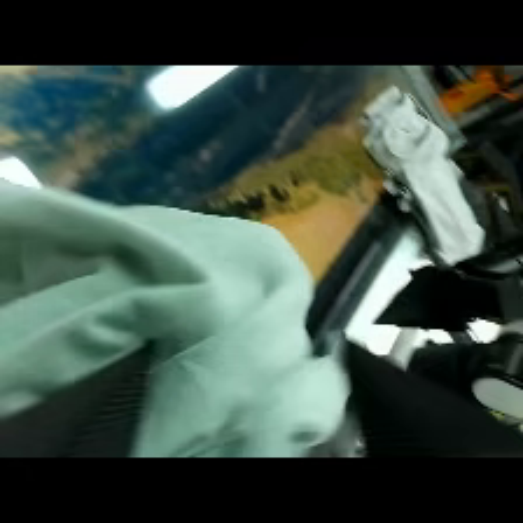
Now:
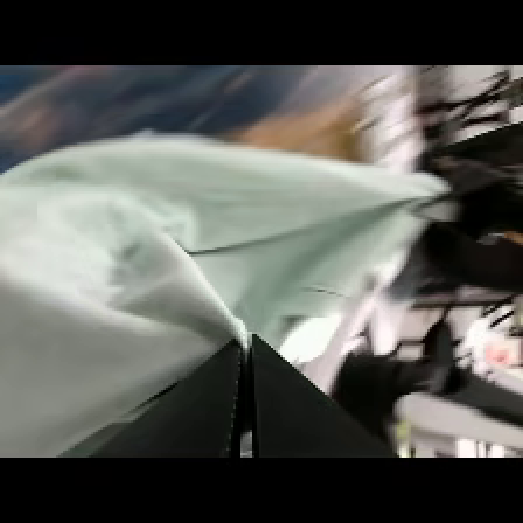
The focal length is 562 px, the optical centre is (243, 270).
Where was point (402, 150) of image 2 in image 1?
[436, 135]
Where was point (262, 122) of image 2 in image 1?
[247, 163]
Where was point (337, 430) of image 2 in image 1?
on the gripper
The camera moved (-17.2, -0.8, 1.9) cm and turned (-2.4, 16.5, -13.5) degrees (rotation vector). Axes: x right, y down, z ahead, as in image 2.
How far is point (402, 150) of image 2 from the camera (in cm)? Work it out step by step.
In image 1: (436, 135)
Lens distortion: small
With the camera's turn undone = (436, 135) rotated by (2.4, -16.5, 13.5) degrees = (296, 147)
Parallax in x = 296 - 402 = -106 px
Pixels from centre = 296 - 243 = 53 px
Depth = (focal length * move right - pixels from centre * move ahead) / parallax = (562 * (-17.2) - 53 * 1.9) / (-106) = (-9666.4 - 100.7) / (-106) = -9767.1 / (-106) = 92.1 cm
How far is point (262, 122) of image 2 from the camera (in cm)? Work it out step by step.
In image 1: (247, 163)
Lens distortion: small
With the camera's turn undone = (247, 163) rotated by (2.4, -16.5, 13.5) degrees = (111, 119)
Parallax in x = 111 - 262 = -151 px
Pixels from centre = 111 - 243 = -132 px
Depth = (focal length * move right - pixels from centre * move ahead) / parallax = (562 * (-17.2) - (-132) * 1.9) / (-151) = (-9666.4 - (-250.8)) / (-151) = -9415.6 / (-151) = 62.4 cm
